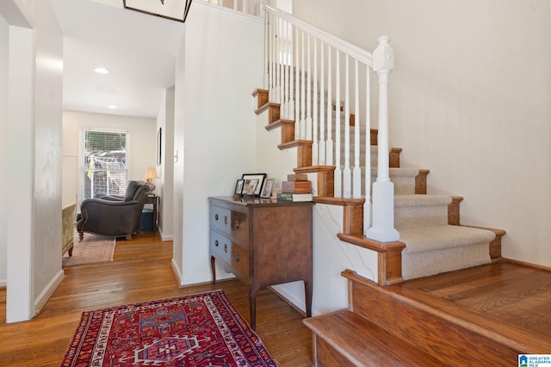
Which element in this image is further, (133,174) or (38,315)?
(133,174)

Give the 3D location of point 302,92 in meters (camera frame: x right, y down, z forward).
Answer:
(0.21, -0.71, 2.20)

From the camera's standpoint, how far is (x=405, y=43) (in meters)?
2.47

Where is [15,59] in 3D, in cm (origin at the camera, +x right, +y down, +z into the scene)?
(-174, -83, 189)

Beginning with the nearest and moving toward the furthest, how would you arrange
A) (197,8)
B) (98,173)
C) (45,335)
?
(45,335) < (197,8) < (98,173)

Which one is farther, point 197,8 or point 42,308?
point 197,8

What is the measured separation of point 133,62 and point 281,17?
2.03 metres

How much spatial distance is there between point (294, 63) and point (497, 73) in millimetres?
1689

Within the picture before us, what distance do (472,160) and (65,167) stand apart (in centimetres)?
723

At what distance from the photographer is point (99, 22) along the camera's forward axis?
8.77ft

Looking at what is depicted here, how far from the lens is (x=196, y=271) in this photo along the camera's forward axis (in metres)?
2.66

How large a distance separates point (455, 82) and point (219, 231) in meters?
2.15

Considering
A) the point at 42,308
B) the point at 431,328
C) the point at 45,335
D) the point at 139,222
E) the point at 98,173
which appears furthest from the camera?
the point at 98,173

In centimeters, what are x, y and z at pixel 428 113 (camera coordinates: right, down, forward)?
(124, -57, 228)

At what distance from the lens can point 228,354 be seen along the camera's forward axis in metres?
1.51

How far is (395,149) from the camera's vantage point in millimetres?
2477

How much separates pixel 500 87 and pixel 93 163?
7.23 metres

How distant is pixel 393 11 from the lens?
258 cm

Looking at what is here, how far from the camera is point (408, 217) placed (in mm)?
1907

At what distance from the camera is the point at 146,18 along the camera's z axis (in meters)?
2.59

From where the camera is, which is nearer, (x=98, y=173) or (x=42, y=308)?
(x=42, y=308)

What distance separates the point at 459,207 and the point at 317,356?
1501 millimetres

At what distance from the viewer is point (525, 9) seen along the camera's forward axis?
171cm
